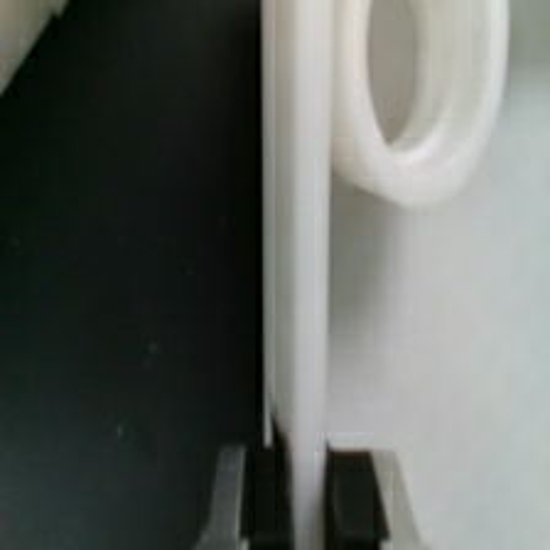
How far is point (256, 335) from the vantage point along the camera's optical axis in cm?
11.9

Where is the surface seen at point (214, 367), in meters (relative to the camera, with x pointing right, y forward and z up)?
(-0.019, 0.117, -0.016)

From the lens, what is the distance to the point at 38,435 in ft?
0.353

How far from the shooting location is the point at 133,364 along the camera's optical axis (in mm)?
112

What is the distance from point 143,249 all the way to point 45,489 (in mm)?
47

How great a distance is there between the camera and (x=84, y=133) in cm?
10.4

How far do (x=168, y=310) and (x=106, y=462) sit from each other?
1.19 inches

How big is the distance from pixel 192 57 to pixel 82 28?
2.8 cm

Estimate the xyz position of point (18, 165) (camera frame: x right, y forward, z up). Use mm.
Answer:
(-68, 101, 15)

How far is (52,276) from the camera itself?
10.5 centimetres

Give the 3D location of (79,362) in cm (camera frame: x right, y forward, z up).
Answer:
(-5.5, 10.8, -1.4)

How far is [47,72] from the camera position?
0.101 meters

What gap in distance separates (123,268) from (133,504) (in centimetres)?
3.9

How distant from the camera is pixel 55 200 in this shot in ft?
0.341

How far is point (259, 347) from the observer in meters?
0.120

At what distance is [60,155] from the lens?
4.07 inches

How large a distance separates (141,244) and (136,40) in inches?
1.23
